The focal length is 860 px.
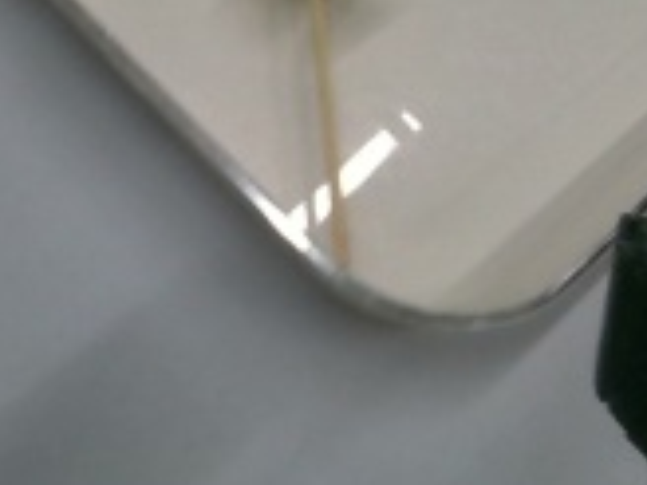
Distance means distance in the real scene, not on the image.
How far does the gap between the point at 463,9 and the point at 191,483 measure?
0.393 ft

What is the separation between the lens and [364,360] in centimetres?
15.1

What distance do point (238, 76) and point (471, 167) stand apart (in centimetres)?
4.9

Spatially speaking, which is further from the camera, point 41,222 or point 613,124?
point 613,124

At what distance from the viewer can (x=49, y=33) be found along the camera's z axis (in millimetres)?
164

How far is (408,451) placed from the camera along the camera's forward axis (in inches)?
5.76

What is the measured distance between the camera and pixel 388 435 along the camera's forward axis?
146 millimetres

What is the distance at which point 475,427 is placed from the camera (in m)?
0.151

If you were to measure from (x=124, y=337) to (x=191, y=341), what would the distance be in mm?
11

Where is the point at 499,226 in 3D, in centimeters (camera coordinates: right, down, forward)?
(3.2, -0.3, 17.0)

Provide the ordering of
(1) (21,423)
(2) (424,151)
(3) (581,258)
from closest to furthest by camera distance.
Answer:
1. (1) (21,423)
2. (3) (581,258)
3. (2) (424,151)

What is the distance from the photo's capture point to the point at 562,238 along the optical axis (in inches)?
6.72

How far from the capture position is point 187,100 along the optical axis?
163 millimetres

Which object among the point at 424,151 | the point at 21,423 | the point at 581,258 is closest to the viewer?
the point at 21,423

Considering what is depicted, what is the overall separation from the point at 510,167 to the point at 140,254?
0.077 metres

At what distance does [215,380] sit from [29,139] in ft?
0.185

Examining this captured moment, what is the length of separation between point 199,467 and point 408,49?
99 mm

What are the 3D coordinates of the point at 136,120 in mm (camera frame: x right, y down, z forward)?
(-36, -24, 161)

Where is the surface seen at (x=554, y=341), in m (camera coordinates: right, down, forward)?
(0.040, 0.018, 0.164)

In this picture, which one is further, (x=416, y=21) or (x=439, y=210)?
(x=416, y=21)

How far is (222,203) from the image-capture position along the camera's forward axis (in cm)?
15.8

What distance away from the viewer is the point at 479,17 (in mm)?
195

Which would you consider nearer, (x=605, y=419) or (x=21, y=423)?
(x=21, y=423)
